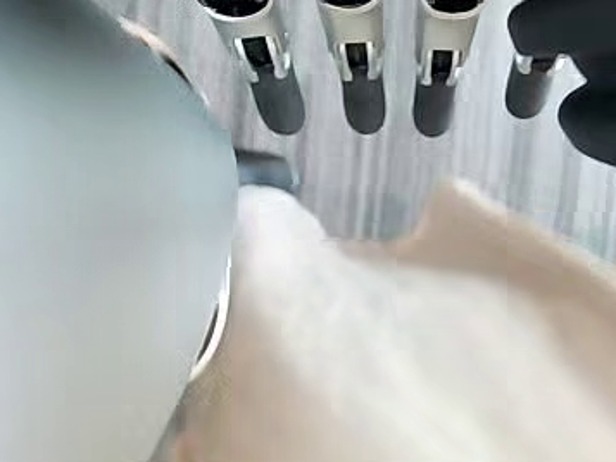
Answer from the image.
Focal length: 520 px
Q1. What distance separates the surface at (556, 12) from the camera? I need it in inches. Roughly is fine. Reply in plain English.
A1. The surface at (556, 12) lies at roughly 2 in from the camera.

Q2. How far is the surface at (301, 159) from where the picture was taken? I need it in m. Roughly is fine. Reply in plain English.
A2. The estimated depth of the surface at (301, 159) from the camera is 0.60 m.

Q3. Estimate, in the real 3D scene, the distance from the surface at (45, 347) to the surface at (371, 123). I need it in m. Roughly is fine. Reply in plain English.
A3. The actual distance between the surface at (45, 347) and the surface at (371, 123) is close to 0.12 m.

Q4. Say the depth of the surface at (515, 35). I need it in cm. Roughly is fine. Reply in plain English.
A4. The surface at (515, 35) appears at a camera distance of 7 cm.

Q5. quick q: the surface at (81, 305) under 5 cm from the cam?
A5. No.

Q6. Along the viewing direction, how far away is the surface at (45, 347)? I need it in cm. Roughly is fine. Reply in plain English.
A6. The surface at (45, 347) is at a depth of 12 cm.

